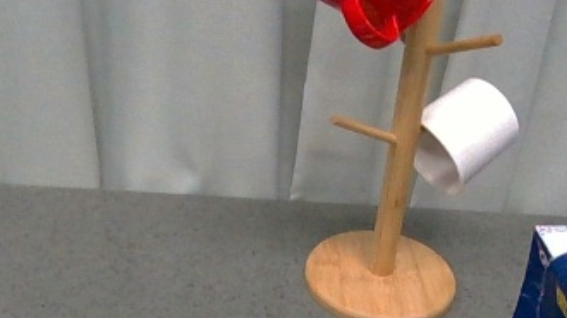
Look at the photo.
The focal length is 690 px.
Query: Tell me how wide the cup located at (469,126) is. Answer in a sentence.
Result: The real width of the cup located at (469,126) is roughly 0.062 m.
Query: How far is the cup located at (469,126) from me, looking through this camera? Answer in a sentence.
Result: The estimated depth of the cup located at (469,126) from the camera is 0.513 m.
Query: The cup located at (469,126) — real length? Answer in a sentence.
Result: In the real world, the longest dimension of the cup located at (469,126) is about 0.092 m.
